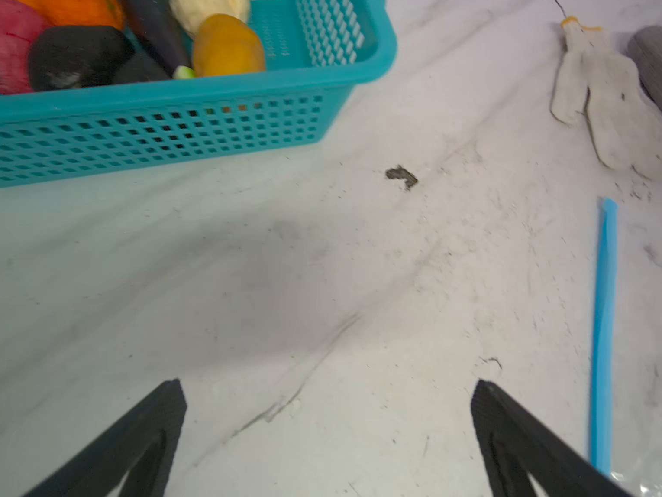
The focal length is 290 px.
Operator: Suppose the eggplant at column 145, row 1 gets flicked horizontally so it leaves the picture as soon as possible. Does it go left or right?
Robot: left
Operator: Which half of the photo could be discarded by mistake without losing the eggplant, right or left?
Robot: right
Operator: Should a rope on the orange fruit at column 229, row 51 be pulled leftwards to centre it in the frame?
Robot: no
